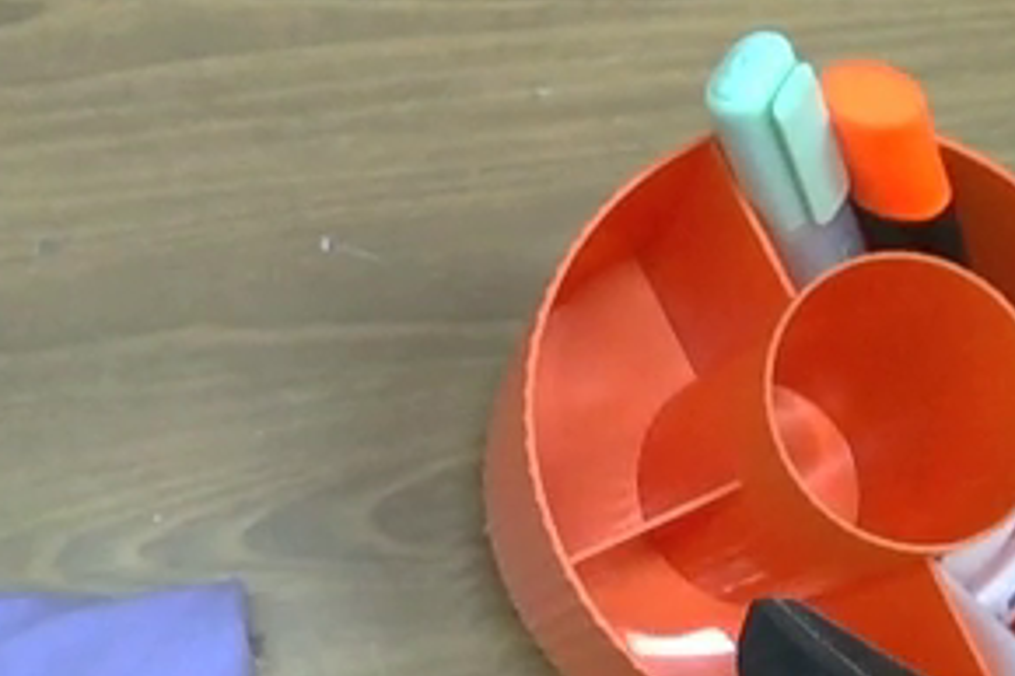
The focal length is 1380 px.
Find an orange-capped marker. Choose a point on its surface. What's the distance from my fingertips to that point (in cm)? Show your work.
Where the fingertips would meet: at (352, 634), depth ≈ 14.9 cm
Orange-capped marker: at (880, 113), depth ≈ 28.8 cm
Forward = object depth - fingertip depth = 28.8 - 14.9 = 13.9 cm
Right of the fingertips ≈ 10.5 cm
Down from the fingertips ≈ -9.2 cm
Total distance = √(forward² + right² + down²) = √(13.9² + 10.5² + (-9.2)²) = 19.7 cm
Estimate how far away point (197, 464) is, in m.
0.378
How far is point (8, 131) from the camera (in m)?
0.392
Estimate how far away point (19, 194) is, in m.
0.389
